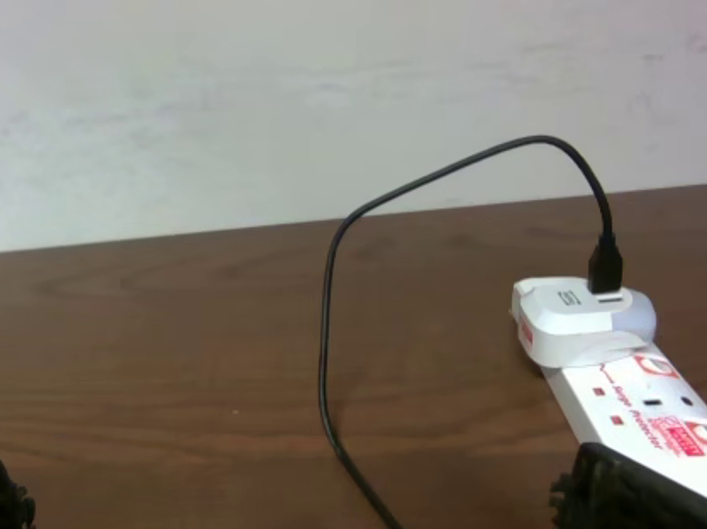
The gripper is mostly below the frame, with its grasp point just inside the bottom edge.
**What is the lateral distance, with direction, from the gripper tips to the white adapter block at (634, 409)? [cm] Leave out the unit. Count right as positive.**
18.6

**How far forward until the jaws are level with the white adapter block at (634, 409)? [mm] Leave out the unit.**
166

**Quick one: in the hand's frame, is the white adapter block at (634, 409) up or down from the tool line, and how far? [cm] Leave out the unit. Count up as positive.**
-9.8

